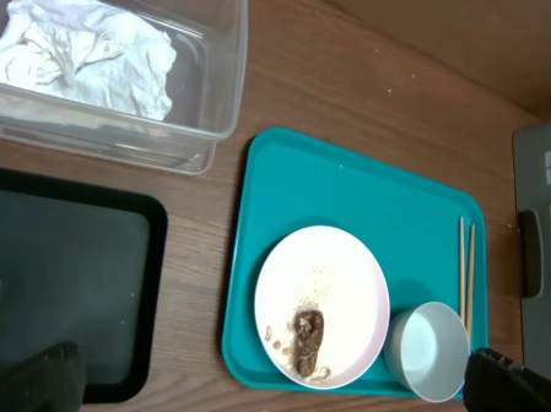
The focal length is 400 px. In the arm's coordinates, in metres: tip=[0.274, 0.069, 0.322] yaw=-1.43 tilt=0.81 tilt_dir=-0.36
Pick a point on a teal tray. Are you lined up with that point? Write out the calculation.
Teal tray: at (317, 184)
Going straight down, the gripper lands at: (121, 326)
Offset right in the image ≈ 0.224 m
Offset up in the image ≈ 0.178 m
Image right, in the arm's axes = (cos(yaw), sin(yaw)) = (cos(-1.43), sin(-1.43)) = (0.140, -0.990)
Image up, in the arm's axes = (-sin(yaw), cos(yaw)) = (0.990, 0.140)
Move = offset right * image right + offset up * image up = 0.224 * (0.140, -0.990) + 0.178 * (0.990, 0.140) = (0.208, -0.197) m
Target = tip + move = (0.274, 0.069) + (0.208, -0.197) = (0.482, -0.128) m
Distance to move = sqrt(0.208^2 + (-0.197)^2) = 0.286 m
Lined up (within 0.02 m)? 0.286 >= 0.02, so no
